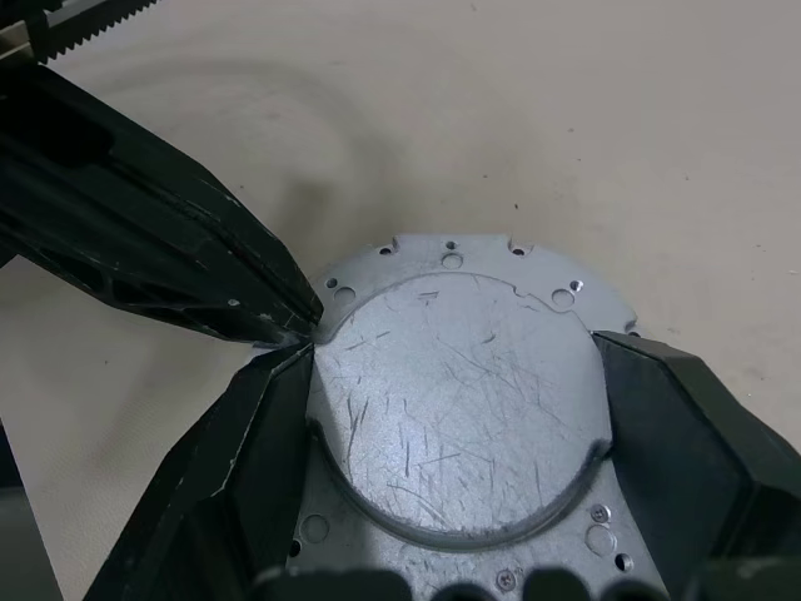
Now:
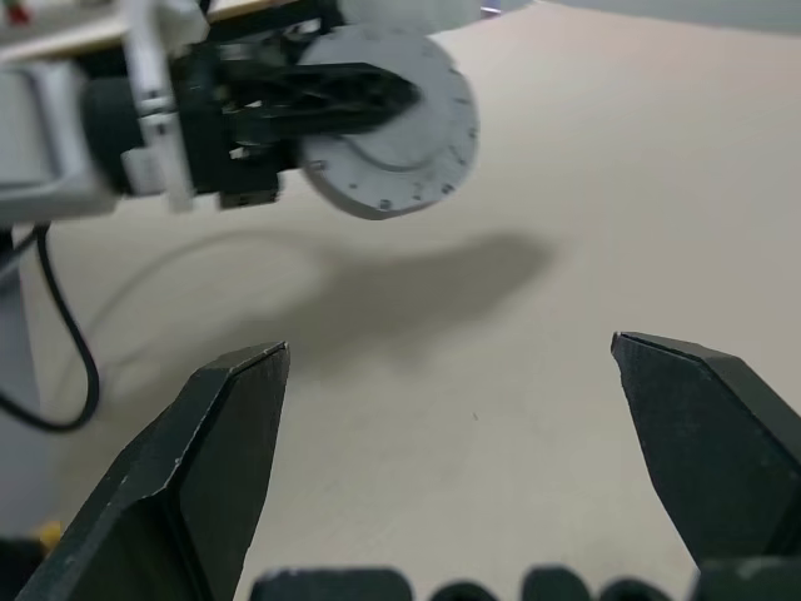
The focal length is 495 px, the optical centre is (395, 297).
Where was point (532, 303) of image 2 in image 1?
[636, 92]
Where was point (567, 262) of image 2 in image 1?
[681, 35]
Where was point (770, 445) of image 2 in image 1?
on the gripper
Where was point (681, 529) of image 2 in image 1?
on the gripper
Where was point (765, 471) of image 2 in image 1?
on the gripper
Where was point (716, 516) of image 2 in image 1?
on the gripper
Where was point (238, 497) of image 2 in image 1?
on the gripper
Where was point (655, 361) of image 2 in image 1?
on the gripper
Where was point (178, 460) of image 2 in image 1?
on the gripper
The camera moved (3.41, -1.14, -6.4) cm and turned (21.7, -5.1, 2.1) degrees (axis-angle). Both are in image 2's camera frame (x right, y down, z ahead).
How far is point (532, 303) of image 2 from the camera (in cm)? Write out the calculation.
Match in image 1: (636, 92)
Lens distortion: small
Corrected for the turn = (636, 92) rotated by (-21.7, 5.1, -2.1) degrees = (666, 277)
Parallax in x = 666 - 532 = 134 px
Pixels from centre = 666 - 395 = 271 px
Depth = (focal length * move right - pixels from centre * move ahead) / parallax = (495 * 3.41 - 271 * (-6.4)) / 134 = (1687.95 - (-1734.4)) / 134 = 3422.35 / 134 = 25.5 cm
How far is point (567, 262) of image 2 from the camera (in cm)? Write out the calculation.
Match in image 1: (681, 35)
Lens distortion: small
Corrected for the turn = (681, 35) rotated by (-21.7, 5.1, -2.1) degrees = (698, 226)
Parallax in x = 698 - 567 = 131 px
Pixels from centre = 698 - 395 = 303 px
Depth = (focal length * move right - pixels from centre * move ahead) / parallax = (495 * 3.41 - 303 * (-6.4)) / 131 = (1687.95 - (-1939.2)) / 131 = 3627.15 / 131 = 27.7 cm
